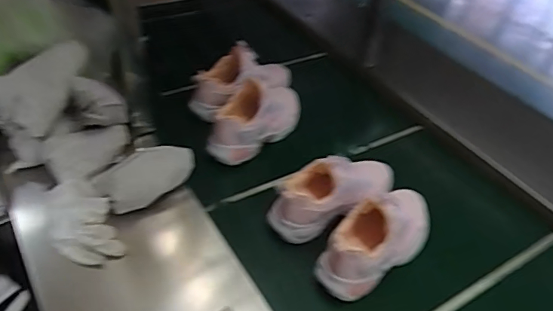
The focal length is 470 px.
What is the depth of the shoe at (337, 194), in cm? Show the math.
Opposite edges: (273, 230), (380, 161)
Real span across the line of sight ~ 19.7 cm
Apparent span = sqrt((380 - 273)**2 + (230 - 161)**2) = 127 px
Depth = focal length * real span / apparent span = 470 * 19.7 / 127 = 72.9 cm
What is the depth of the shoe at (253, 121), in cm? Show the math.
Opposite edges: (288, 87), (222, 163)
Real span across the line of sight ~ 18.5 cm
Apparent span = sqrt((288 - 222)**2 + (163 - 87)**2) = 101 px
Depth = focal length * real span / apparent span = 470 * 18.5 / 101 = 86.1 cm
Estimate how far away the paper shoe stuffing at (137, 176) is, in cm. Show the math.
Opposite edges: (110, 201), (191, 149)
Real span across the line of sight ~ 14.4 cm
Apparent span = sqrt((191 - 110)**2 + (201 - 149)**2) = 96 px
Depth = focal length * real span / apparent span = 470 * 14.4 / 96 = 70.5 cm
